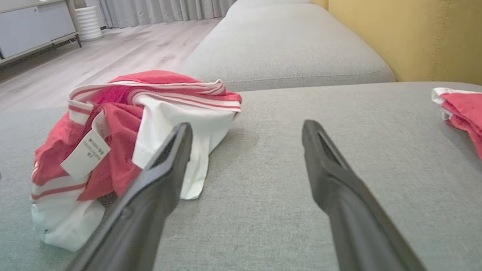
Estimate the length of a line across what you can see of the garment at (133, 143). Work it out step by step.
Real size ≈ 20.7 cm
Edges: (33, 187), (240, 98)
Size in the image = sqrt((240 - 33)^2 + (187 - 98)^2) = 225 px
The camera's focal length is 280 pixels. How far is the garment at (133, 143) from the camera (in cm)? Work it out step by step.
Depth = focal length * real size / size in the image = 280 * 20.7 / 225 = 25.8 cm
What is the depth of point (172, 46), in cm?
252.4
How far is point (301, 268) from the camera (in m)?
0.20
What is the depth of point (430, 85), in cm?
43.9
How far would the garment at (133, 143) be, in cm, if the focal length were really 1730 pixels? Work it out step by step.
Depth = focal length * real size / size in the image = 1730 * 20.7 / 225 = 159.2 cm
